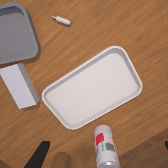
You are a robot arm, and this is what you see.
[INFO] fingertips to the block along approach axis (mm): 217
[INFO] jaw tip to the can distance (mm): 235
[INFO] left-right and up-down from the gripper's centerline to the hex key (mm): left 7, then down 245
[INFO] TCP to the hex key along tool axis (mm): 251
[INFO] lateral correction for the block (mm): left 196
